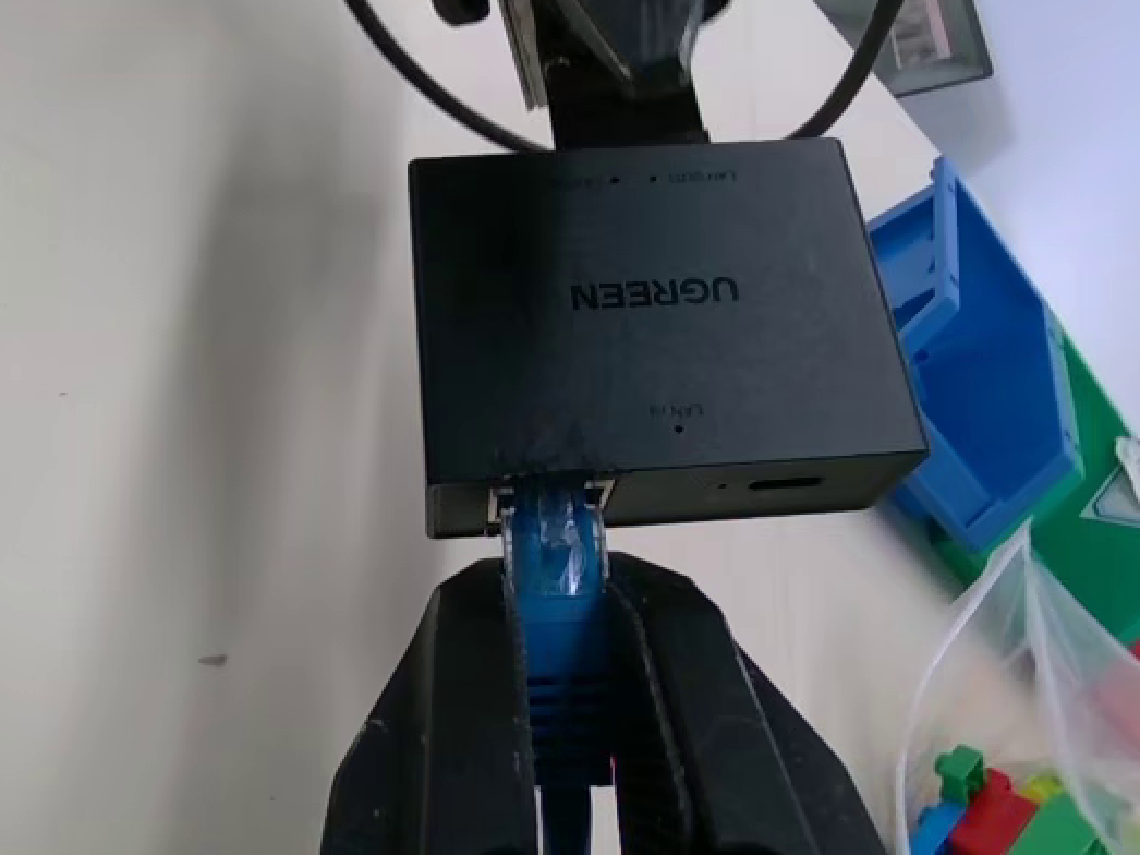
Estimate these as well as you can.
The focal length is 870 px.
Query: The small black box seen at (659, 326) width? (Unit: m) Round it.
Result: Best guess: 0.06 meters.
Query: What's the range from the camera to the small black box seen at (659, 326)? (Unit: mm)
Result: About 110 millimeters from the camera.
